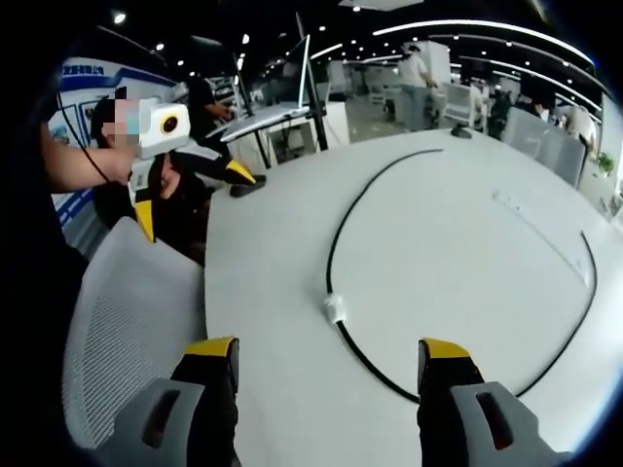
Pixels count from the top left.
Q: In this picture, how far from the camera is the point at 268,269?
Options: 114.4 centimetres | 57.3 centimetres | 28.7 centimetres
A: 28.7 centimetres
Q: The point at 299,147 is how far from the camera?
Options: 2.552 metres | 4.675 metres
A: 2.552 metres
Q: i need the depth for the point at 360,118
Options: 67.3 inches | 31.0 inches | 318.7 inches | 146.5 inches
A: 146.5 inches
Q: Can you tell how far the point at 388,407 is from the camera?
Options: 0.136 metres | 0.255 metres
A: 0.136 metres
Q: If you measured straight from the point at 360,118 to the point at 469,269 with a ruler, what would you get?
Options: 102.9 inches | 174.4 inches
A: 174.4 inches
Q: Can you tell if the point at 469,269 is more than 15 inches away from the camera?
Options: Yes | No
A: No
